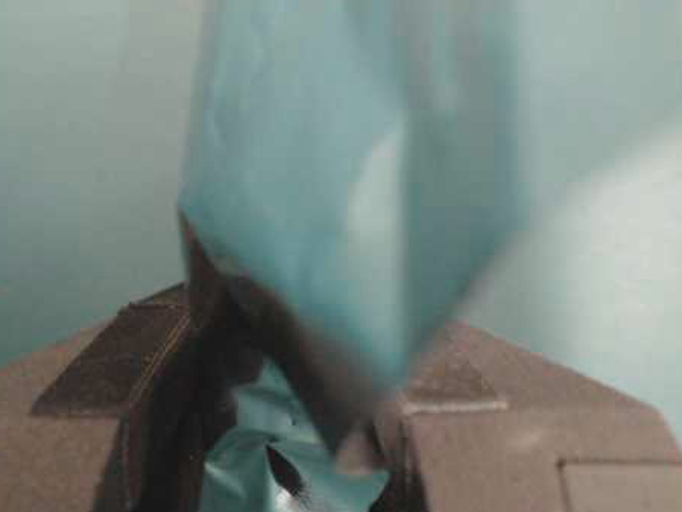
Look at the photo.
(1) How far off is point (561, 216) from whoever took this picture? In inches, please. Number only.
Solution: 7.7
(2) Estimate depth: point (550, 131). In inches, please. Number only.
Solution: 7.9
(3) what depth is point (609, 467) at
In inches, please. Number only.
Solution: 3.2
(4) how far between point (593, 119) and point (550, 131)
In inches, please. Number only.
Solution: 0.4
